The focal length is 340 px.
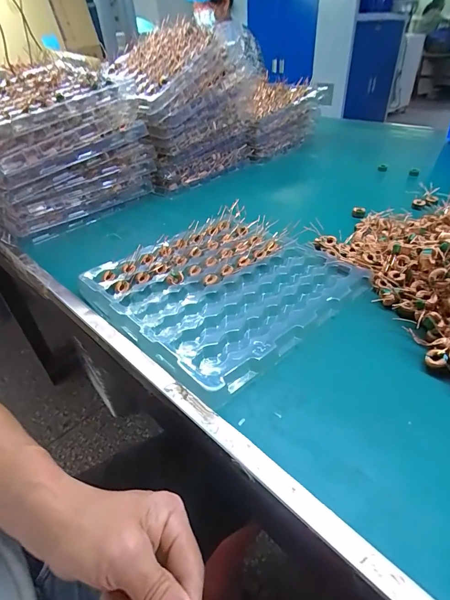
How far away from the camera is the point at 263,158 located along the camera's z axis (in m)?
0.92

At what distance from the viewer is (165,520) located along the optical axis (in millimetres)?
238

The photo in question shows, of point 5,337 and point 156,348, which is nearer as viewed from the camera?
point 156,348

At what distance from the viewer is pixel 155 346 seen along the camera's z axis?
0.36m

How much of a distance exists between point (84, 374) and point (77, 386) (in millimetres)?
44

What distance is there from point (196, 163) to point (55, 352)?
0.83m

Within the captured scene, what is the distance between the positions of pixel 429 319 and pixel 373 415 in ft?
0.38

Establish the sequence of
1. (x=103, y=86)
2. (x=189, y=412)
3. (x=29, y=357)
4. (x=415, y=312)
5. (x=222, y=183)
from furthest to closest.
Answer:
(x=29, y=357) > (x=222, y=183) > (x=103, y=86) > (x=415, y=312) > (x=189, y=412)

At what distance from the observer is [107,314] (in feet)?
1.39

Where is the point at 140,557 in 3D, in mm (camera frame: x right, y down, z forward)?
(-53, 162, 213)

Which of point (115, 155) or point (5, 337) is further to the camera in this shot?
point (5, 337)

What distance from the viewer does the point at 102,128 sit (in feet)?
2.06

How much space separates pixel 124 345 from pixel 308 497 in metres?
0.24

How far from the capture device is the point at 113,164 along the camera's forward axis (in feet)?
2.17

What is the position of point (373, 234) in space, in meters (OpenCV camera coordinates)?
(0.224, -0.099, 0.511)

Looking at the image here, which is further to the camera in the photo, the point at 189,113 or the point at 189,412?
the point at 189,113

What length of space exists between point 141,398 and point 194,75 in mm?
849

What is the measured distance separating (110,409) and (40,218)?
0.74 metres

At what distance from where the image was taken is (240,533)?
0.47 metres

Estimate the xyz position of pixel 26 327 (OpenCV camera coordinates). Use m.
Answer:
(-0.642, 0.090, 1.099)

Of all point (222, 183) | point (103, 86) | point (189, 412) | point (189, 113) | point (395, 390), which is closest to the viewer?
point (189, 412)

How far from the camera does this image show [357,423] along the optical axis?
35.6 cm

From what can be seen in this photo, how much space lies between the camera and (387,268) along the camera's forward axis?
444mm
